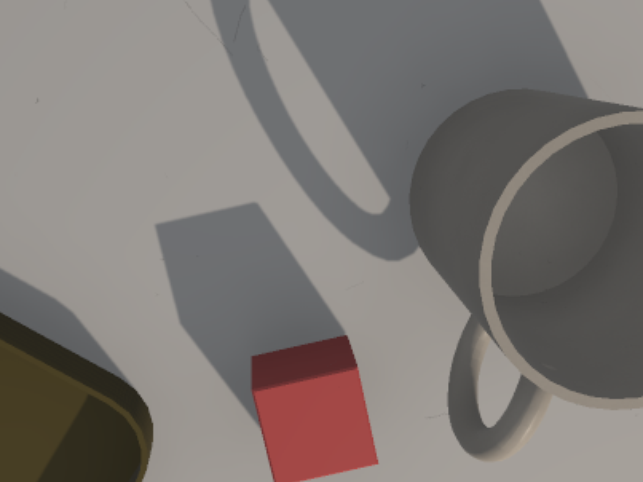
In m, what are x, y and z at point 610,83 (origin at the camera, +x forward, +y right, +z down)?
(0.343, 0.102, -0.055)

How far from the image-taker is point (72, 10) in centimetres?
32.5

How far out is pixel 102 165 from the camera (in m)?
0.336

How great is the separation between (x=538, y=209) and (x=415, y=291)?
5.3 cm

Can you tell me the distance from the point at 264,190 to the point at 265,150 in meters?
0.014

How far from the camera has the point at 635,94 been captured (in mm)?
345

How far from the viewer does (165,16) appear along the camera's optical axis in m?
0.327

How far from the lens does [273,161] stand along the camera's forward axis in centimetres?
34.0

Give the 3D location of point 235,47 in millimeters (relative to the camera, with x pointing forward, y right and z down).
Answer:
(331, -30, -66)

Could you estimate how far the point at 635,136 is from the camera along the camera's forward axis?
303 millimetres

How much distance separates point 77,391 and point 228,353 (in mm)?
57

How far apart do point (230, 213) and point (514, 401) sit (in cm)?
12.6

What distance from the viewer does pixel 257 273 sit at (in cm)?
34.8

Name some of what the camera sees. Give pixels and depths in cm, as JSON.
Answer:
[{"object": "cube", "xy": [311, 410], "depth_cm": 32.2}, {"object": "mug", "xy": [591, 252], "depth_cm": 35.1}]

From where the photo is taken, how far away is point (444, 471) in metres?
0.369
